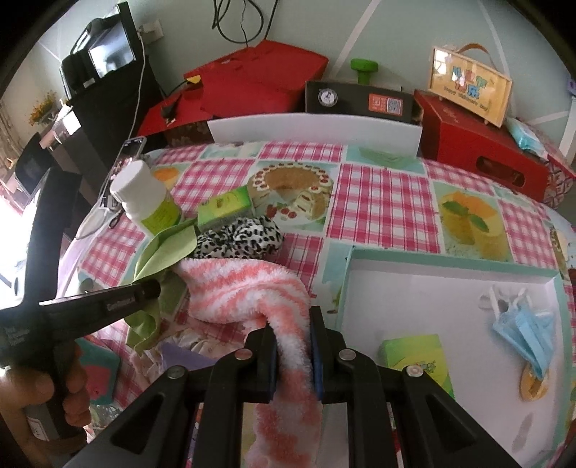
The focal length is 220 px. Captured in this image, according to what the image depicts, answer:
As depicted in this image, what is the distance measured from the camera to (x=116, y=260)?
251 mm

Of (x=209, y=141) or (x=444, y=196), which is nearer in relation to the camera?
(x=444, y=196)

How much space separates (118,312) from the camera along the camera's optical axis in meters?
0.099

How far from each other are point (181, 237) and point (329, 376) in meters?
0.201

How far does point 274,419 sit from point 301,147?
0.335 m

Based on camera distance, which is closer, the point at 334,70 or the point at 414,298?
the point at 414,298

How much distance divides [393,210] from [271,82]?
0.303 metres

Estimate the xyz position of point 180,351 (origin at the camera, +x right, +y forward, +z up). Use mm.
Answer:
(-86, 142, -75)

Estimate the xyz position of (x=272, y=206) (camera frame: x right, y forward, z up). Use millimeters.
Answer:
(-23, 257, 56)

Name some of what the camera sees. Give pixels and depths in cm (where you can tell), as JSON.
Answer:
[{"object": "white tray", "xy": [425, 299], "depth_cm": 17.0}, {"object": "striped sock", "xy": [248, 284]}]

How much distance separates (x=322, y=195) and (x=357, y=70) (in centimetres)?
45.9

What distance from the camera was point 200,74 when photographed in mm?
300

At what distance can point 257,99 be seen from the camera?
329 mm

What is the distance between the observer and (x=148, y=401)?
4.9 centimetres

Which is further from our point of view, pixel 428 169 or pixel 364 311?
pixel 428 169

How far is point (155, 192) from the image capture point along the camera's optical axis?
0.672 feet

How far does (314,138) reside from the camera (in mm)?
353

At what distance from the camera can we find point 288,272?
0.467 ft
